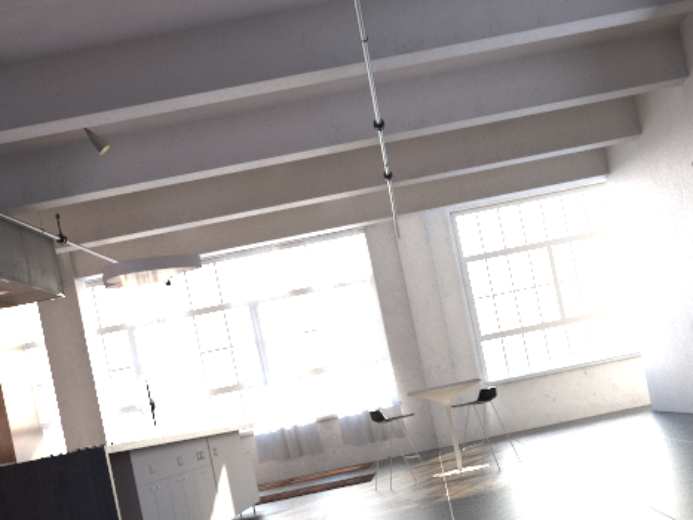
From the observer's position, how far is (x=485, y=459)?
15135mm

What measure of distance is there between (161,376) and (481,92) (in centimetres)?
1013

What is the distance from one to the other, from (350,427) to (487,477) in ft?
29.7

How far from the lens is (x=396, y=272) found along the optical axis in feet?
70.7

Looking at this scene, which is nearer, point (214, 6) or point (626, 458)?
point (214, 6)

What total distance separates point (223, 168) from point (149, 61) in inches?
119

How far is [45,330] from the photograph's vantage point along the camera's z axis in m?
18.9

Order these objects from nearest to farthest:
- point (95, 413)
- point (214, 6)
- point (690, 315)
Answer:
point (214, 6) → point (690, 315) → point (95, 413)

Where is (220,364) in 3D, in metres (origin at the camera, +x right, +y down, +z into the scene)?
(-2.04, 1.72, 21.68)

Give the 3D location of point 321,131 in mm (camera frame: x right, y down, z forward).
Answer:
(-237, -1252, 13220)

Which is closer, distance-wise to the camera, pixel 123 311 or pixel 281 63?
pixel 281 63

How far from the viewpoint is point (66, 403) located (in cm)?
1879

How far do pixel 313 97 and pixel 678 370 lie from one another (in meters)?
6.18

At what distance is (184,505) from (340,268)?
11.6 meters

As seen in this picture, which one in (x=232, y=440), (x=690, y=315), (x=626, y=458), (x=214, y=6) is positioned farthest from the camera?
(x=690, y=315)

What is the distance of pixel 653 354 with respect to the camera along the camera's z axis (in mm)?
17833

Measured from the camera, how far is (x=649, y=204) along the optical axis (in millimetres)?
16242

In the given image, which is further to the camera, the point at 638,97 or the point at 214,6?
the point at 638,97

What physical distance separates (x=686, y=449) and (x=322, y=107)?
5033mm

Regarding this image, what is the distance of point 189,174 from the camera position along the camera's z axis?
523 inches

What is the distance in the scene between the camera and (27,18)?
9.55m

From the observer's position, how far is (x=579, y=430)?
1752cm

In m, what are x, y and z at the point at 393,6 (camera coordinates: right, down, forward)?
(0.37, -1.93, 10.31)
